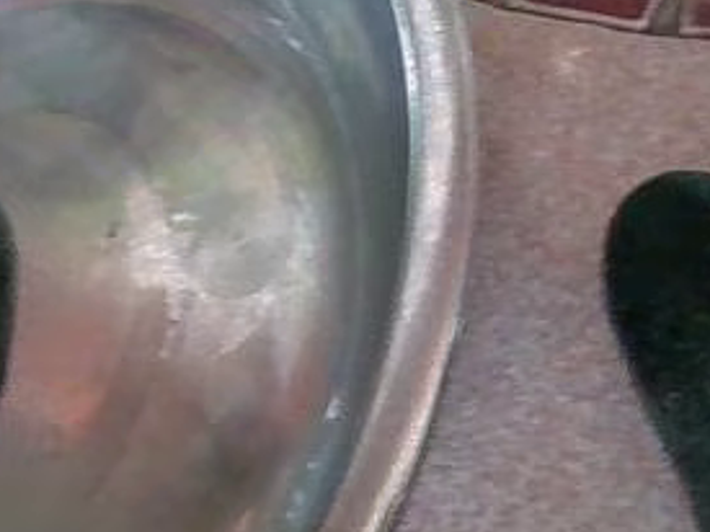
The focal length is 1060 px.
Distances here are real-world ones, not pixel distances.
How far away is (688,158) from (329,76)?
0.041 m

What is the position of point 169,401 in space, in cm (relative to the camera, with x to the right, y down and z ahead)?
(-2.3, 1.7, 12.8)

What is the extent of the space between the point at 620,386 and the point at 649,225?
18mm

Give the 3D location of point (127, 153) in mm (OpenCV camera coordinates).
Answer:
(-33, -16, 145)

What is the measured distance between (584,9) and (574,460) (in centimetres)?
5.6

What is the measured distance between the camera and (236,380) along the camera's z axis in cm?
12.5

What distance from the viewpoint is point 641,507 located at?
102 mm

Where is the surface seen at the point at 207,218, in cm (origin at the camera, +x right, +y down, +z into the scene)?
(-2.0, -0.6, 13.5)

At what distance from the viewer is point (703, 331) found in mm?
89

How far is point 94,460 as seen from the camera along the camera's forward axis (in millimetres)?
129

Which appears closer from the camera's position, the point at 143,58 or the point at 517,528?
the point at 517,528

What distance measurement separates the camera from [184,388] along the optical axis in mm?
128

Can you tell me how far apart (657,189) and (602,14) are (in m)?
0.037

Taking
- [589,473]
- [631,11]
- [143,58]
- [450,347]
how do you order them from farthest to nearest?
[143,58] > [631,11] > [589,473] > [450,347]

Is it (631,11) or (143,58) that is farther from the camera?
(143,58)

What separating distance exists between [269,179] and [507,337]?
3.7 cm

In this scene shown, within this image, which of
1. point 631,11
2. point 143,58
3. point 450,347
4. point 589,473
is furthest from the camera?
point 143,58

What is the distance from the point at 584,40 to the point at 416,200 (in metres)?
0.049

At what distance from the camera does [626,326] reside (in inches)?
4.04

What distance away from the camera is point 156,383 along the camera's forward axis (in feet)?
0.425

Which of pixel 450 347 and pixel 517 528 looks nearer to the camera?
pixel 450 347

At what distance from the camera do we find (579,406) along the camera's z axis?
10.8cm

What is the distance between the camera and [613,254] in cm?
10.4
